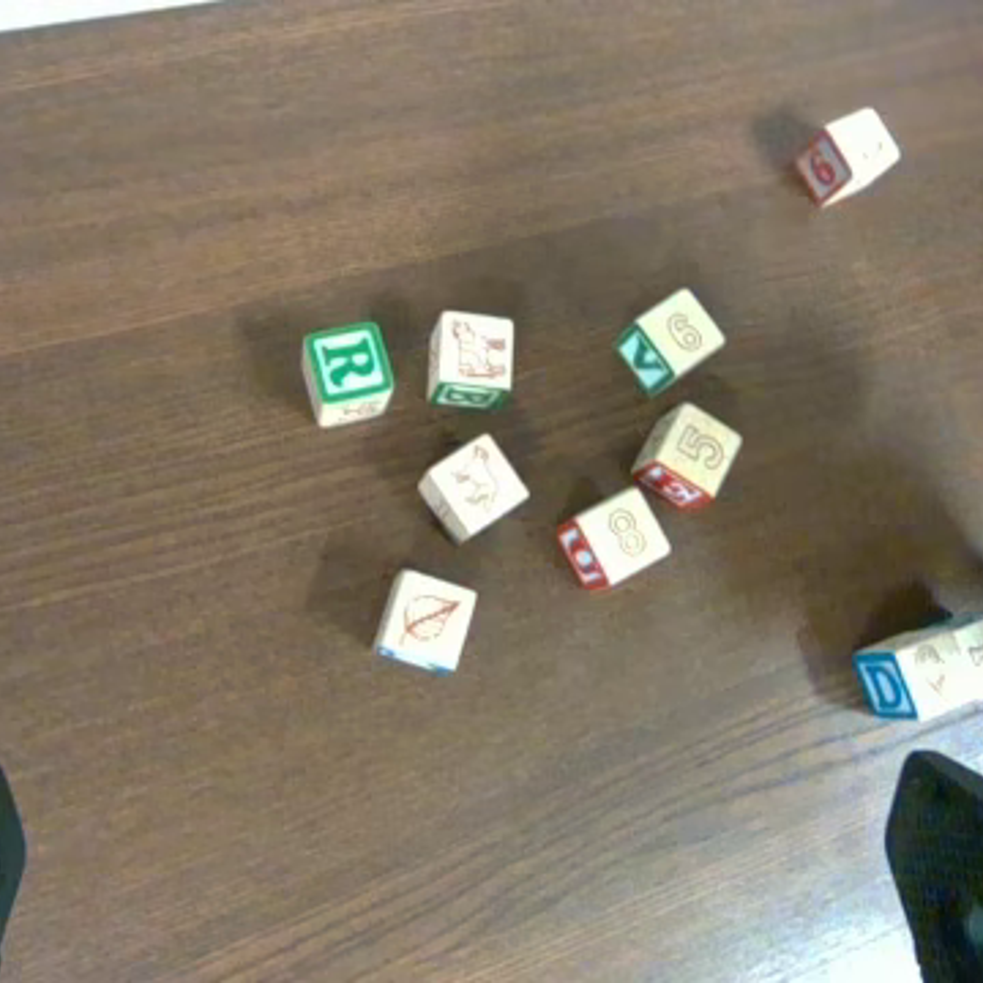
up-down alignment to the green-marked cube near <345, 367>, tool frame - Down 3.7 centimeters
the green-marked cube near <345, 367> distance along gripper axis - 26.4 centimeters
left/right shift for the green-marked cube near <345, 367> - Left 4.5 centimeters
